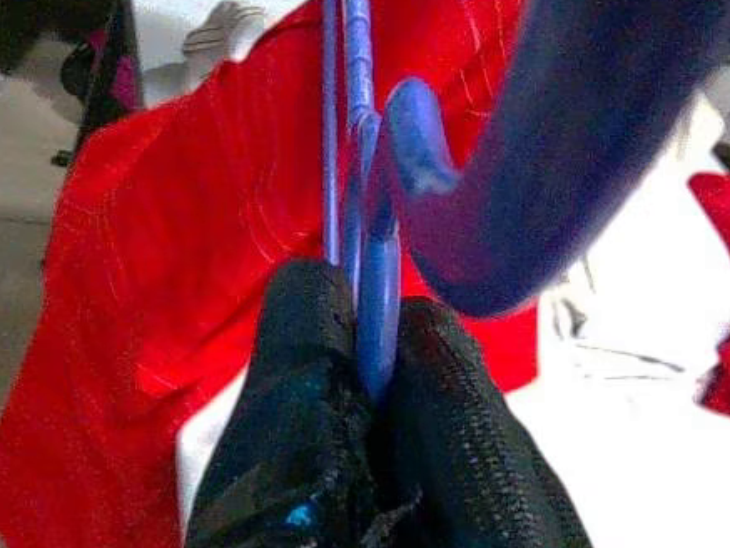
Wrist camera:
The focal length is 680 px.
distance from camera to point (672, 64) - 49 millimeters.
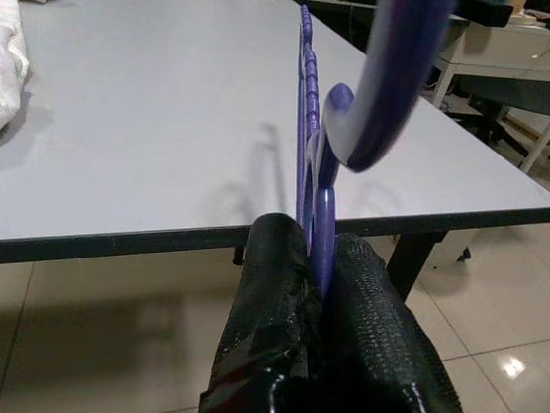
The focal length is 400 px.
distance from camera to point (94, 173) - 245 millimeters.
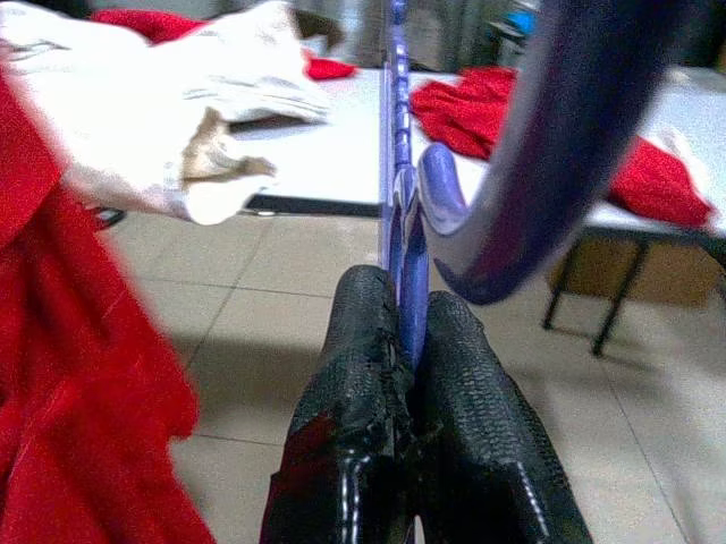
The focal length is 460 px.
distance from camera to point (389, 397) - 60 millimeters.
